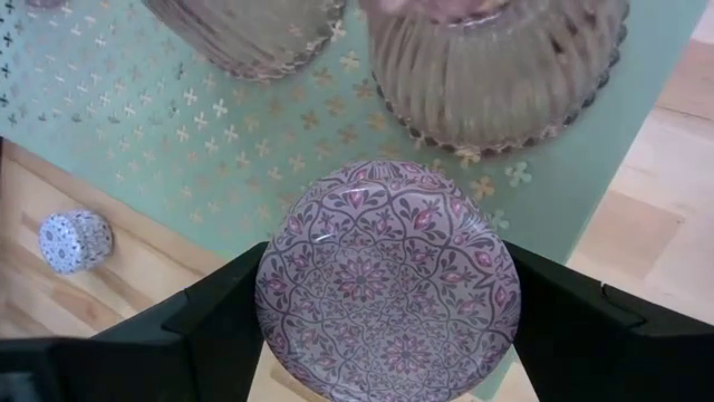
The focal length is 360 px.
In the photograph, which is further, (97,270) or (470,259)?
(97,270)

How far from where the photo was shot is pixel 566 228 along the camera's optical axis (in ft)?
0.348

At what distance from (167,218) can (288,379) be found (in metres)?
0.224

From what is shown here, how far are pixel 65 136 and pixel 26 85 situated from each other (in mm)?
36

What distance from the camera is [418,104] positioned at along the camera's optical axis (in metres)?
0.110

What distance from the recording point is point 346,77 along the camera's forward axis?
0.123 metres

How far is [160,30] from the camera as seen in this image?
0.148 metres

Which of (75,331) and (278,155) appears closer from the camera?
(278,155)

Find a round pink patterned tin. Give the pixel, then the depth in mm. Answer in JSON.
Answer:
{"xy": [388, 278], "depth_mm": 79}

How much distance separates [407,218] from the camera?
0.075m

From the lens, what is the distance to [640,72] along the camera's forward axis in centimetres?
9.4

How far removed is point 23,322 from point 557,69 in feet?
2.095

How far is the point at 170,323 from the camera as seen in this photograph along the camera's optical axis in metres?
0.061

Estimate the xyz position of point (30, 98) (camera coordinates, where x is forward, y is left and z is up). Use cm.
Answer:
(18.3, 16.6, 5.2)

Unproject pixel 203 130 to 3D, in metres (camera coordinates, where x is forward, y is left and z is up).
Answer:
(0.147, 0.062, 0.029)

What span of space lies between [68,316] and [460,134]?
51.9 cm

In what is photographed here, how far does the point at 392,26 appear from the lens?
111 millimetres

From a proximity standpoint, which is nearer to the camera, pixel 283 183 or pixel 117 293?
pixel 283 183
